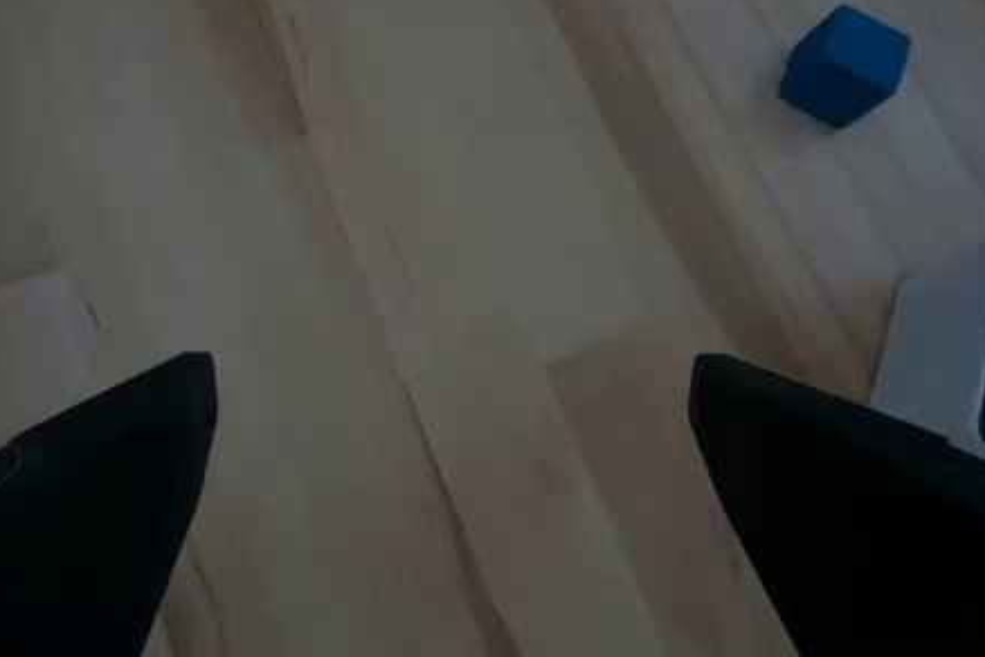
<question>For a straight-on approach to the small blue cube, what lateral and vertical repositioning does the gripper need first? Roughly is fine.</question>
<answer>Right: 16 cm, up: 3 cm</answer>
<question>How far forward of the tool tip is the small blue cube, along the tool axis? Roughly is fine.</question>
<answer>Roughly 19 cm</answer>
